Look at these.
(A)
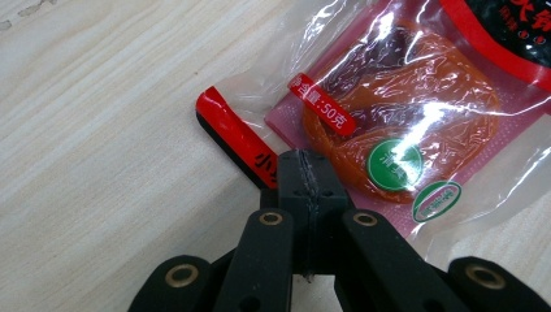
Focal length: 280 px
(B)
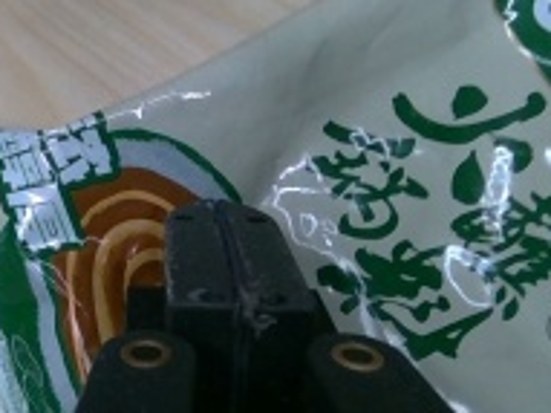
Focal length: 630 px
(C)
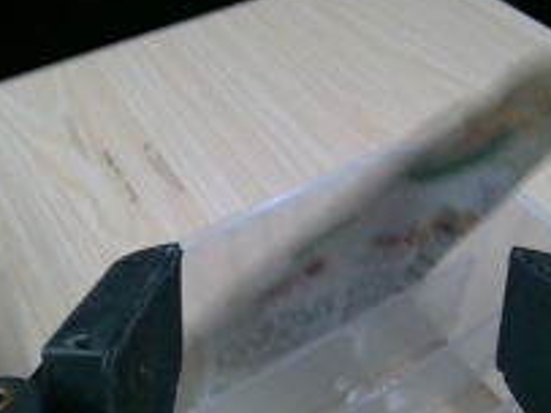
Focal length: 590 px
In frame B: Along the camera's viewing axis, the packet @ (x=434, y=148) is 13.4 centimeters out.
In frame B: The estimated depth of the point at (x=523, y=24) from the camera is 14.4 centimeters.
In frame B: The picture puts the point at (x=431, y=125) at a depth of 13.6 centimeters.
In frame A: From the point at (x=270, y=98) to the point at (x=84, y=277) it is 10.2 centimeters.
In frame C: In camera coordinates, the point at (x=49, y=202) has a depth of 34.4 centimeters.
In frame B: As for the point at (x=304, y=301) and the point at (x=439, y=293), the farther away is the point at (x=439, y=293).
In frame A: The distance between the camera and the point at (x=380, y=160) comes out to 9.1 centimeters.
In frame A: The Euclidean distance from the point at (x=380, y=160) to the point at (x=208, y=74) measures 8.3 centimeters.
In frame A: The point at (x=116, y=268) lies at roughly 10.6 centimeters from the camera.
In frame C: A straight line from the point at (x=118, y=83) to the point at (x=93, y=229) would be 13.8 centimeters long.
